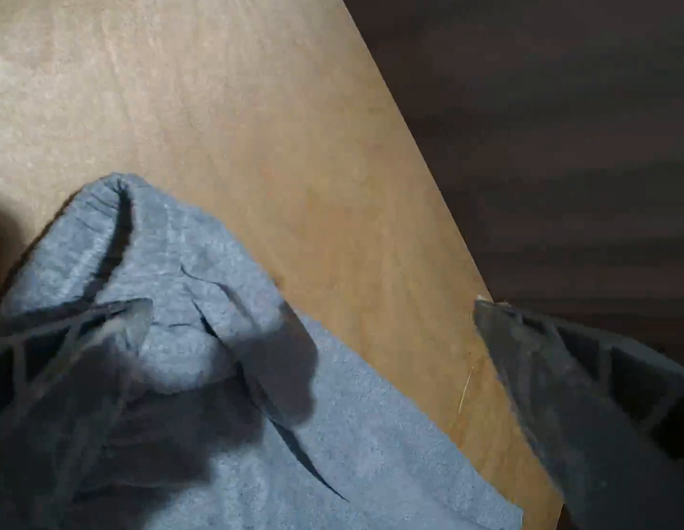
If I'm looking through this camera, how far away is pixel (77,244)? Tell me briefly. Answer: About 13 centimetres.
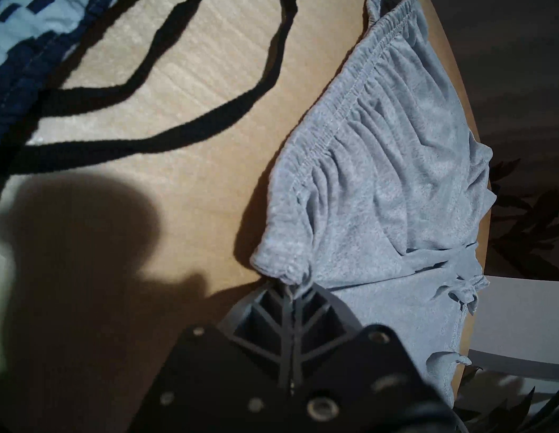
If I'm looking through this camera, how far away is pixel (46,236)? Tell me briefly. Answer: About 6 centimetres.
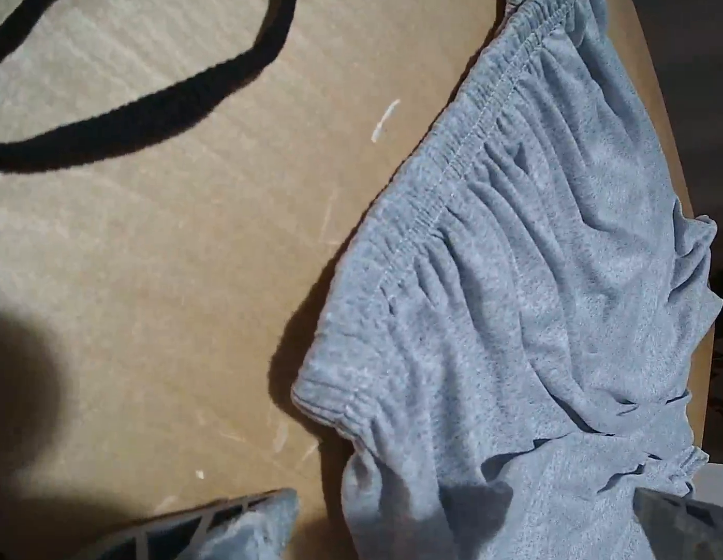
If I'm looking through this camera, how far away is pixel (598,381)? Tell me briefly. Answer: About 24 centimetres.
